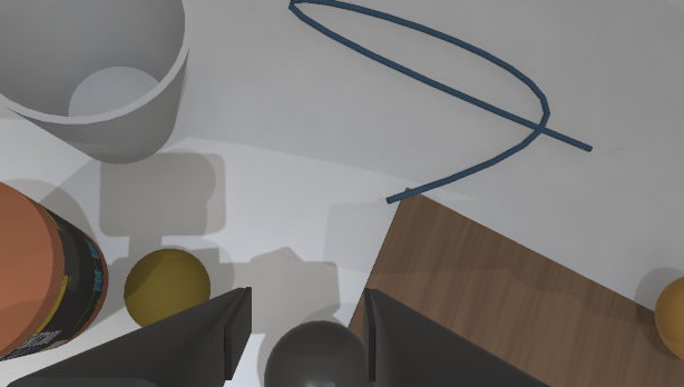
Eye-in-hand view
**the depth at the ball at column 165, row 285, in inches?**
10.5

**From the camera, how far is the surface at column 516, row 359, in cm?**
34.1

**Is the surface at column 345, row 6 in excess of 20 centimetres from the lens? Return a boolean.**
True

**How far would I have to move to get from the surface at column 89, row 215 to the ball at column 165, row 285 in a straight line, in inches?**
2.9

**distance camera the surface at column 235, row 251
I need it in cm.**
31.9

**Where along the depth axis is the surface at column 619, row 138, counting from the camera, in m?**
0.394

